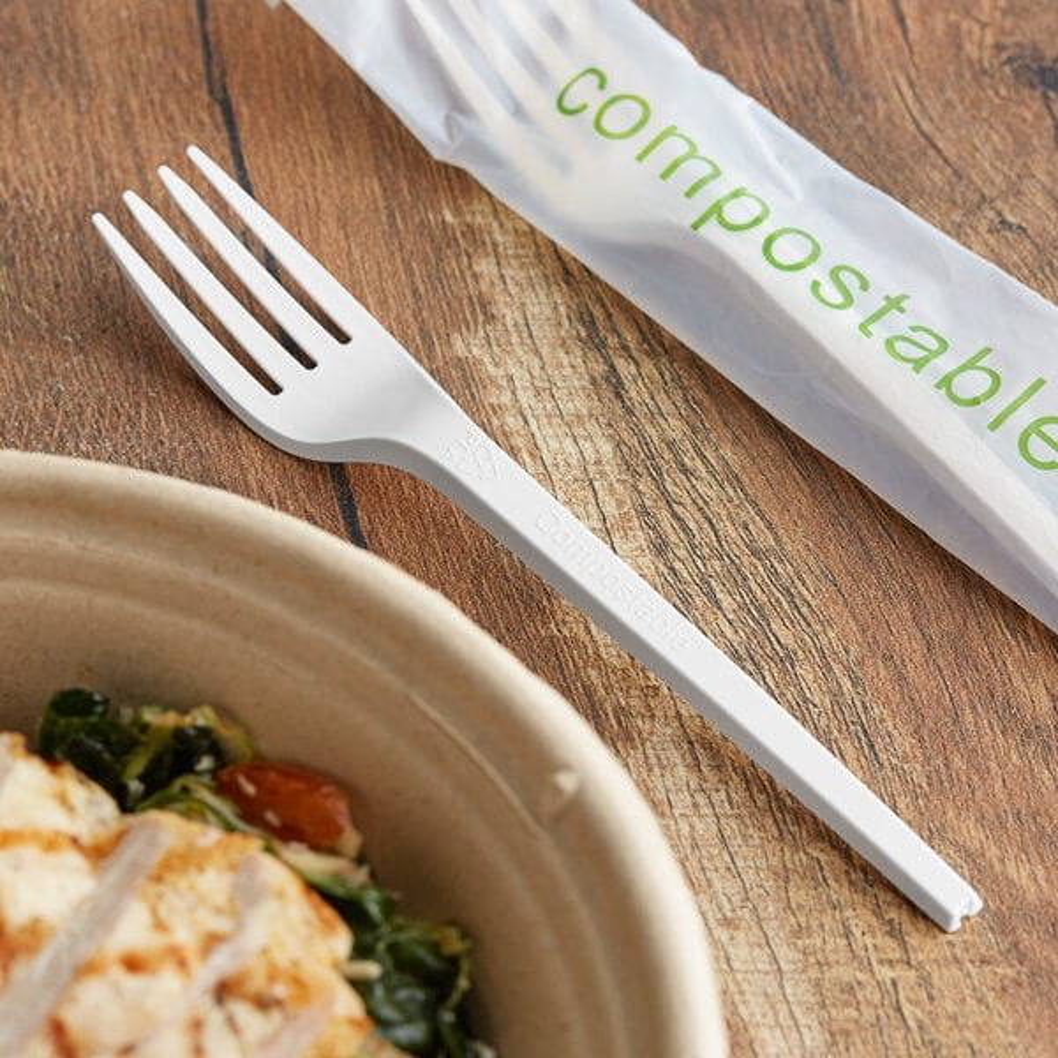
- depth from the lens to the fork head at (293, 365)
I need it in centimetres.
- 34 cm
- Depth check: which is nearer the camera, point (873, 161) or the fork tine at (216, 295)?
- the fork tine at (216, 295)
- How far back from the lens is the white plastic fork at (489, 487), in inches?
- 13 in
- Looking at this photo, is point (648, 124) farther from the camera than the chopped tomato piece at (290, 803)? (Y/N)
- Y
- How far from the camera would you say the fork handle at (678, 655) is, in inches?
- 12 in
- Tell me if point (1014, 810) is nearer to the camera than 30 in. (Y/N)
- Y
